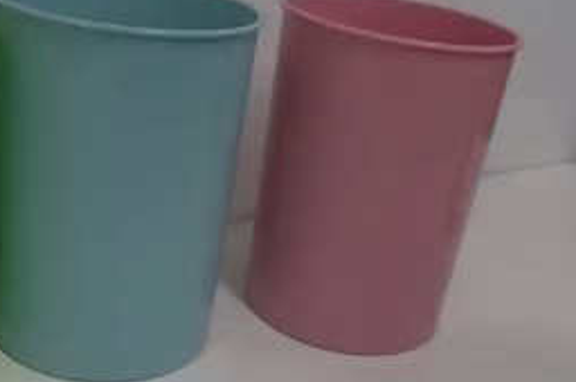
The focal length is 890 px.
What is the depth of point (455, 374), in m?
0.591
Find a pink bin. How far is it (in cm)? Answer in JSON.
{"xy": [376, 149], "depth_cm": 53.2}
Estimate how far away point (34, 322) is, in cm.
51.0
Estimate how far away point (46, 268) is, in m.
0.493
